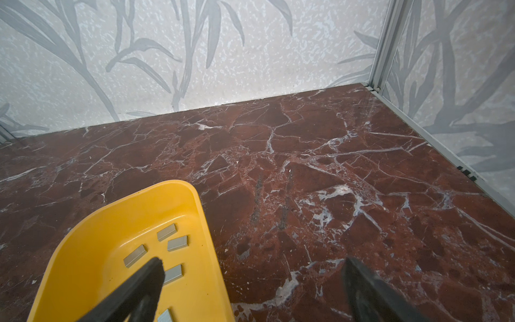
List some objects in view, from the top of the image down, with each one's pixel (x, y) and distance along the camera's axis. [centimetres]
1. yellow plastic tray: [166, 220], 27.9 cm
2. gray rectangular block: [171, 229], 26.7 cm
3. gray rectangular block: [176, 244], 24.9 cm
4. gray rectangular block: [131, 259], 24.5 cm

